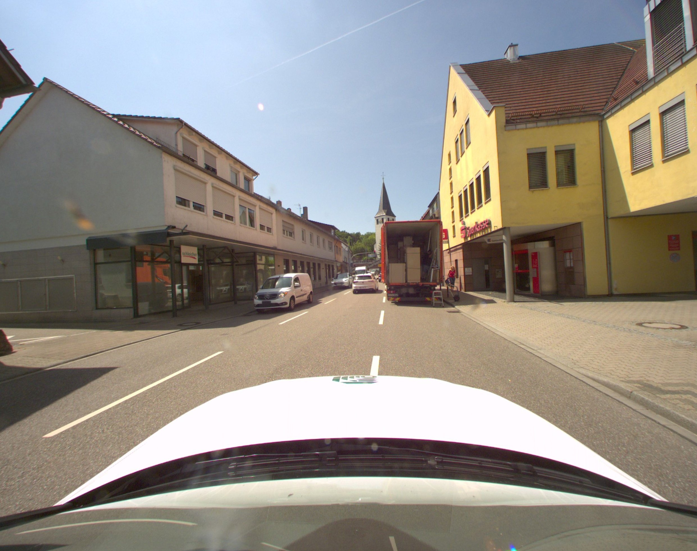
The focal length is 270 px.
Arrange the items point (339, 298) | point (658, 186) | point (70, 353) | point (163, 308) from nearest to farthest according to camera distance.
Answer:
point (70, 353)
point (658, 186)
point (163, 308)
point (339, 298)

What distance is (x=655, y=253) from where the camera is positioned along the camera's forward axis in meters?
10.4

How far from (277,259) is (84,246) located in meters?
11.2

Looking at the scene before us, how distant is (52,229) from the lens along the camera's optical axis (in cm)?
1233

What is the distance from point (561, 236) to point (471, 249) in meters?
5.14

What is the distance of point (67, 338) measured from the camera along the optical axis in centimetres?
805

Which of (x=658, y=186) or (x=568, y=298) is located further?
(x=568, y=298)

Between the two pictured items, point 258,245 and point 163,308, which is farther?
point 258,245

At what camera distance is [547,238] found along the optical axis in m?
15.6

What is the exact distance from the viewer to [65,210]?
12.2m

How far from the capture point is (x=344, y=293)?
21466mm

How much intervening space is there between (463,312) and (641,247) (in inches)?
299

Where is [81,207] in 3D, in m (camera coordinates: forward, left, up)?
(11.95, 11.68, 2.95)

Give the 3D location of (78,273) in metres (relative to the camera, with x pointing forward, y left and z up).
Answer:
(12.08, 11.90, 0.09)

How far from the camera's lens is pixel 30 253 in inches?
498

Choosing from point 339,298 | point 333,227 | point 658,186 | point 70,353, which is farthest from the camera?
point 333,227

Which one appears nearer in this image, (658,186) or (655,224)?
(658,186)

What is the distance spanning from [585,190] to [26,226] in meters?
24.4

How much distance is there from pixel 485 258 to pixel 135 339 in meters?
17.4

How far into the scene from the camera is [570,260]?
11.7 metres

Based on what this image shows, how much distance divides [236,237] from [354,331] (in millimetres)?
11553

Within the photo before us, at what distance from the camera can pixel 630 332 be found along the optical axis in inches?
224

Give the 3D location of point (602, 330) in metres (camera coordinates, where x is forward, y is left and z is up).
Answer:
(6.00, -5.62, -1.20)
